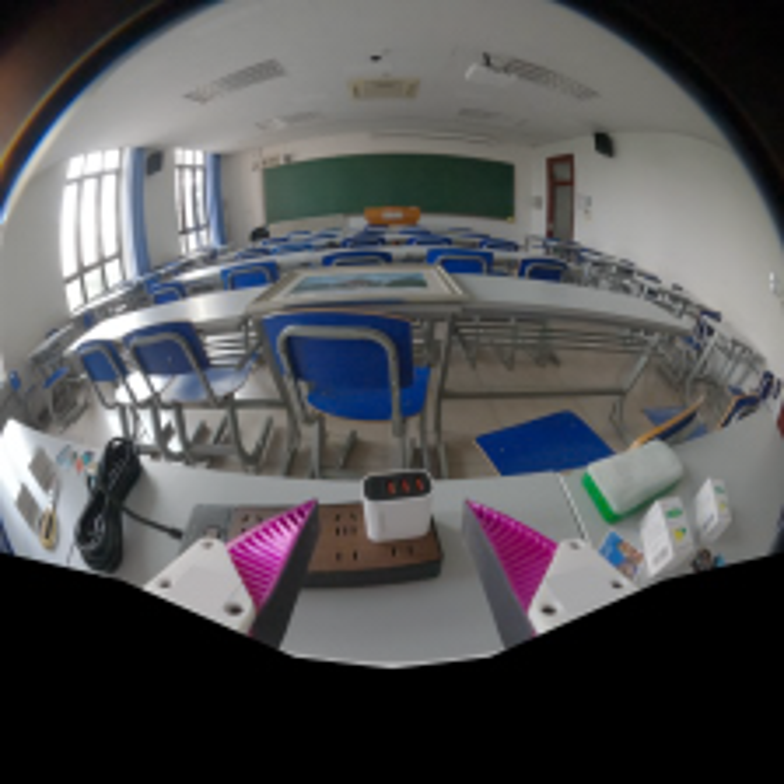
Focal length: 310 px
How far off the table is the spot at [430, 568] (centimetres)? about 1.9 centimetres
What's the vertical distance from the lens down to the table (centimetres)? about 25.0 centimetres
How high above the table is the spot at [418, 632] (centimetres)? about 0.0 centimetres
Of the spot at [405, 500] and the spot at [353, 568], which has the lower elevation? the spot at [353, 568]
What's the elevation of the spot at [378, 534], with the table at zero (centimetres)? about 4.2 centimetres
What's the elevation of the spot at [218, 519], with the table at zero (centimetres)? about 3.3 centimetres
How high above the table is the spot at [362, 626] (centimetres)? about 0.0 centimetres
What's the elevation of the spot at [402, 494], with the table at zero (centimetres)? about 8.2 centimetres
